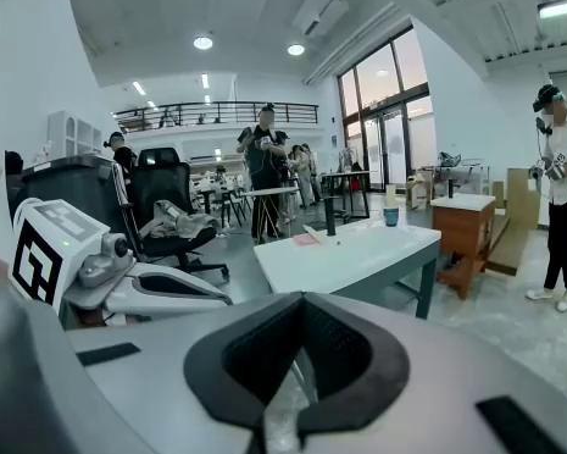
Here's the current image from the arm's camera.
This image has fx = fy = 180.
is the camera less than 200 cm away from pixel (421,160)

No

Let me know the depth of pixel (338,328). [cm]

Roughly 7.8 cm.

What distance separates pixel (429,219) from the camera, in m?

2.333 m, roughly.

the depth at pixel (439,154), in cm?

Estimated at 244.4 cm.

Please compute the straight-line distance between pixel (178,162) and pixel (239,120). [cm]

It comes to 540.4 cm.

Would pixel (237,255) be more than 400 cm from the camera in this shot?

No

